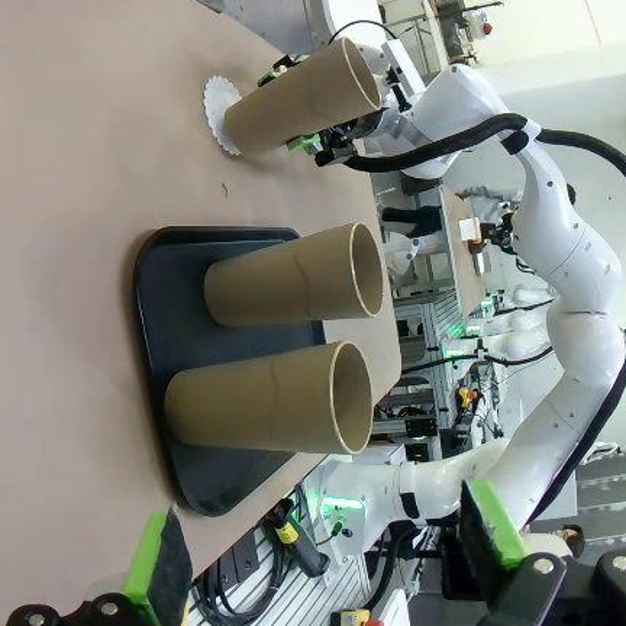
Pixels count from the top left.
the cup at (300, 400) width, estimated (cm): 7.0
